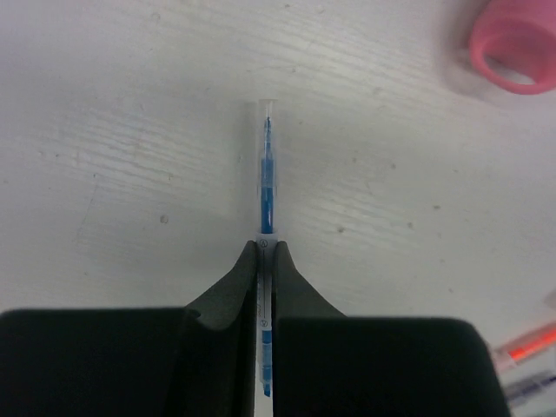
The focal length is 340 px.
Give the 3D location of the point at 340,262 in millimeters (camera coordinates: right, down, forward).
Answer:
(30, 27, 176)

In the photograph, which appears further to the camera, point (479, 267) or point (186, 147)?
point (479, 267)

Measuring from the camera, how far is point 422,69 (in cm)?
15.0

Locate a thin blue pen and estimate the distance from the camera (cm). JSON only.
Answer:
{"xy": [265, 182], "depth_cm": 15.9}

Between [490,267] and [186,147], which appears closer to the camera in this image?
[186,147]

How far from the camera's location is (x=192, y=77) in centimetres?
14.3

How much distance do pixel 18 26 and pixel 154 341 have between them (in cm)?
16.0

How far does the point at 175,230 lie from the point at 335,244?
80mm

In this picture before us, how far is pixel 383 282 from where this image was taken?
0.182m

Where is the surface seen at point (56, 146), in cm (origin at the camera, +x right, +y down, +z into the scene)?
(-9.9, -2.8, 14.7)

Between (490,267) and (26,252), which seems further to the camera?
(490,267)

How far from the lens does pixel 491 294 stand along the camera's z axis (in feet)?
0.626

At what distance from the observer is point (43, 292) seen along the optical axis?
0.549 feet

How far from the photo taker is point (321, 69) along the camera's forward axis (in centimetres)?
14.7

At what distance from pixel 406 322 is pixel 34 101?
16.8 centimetres

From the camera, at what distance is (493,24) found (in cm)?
12.4

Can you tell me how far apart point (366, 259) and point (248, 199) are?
0.227 feet

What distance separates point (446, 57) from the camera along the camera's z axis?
149mm
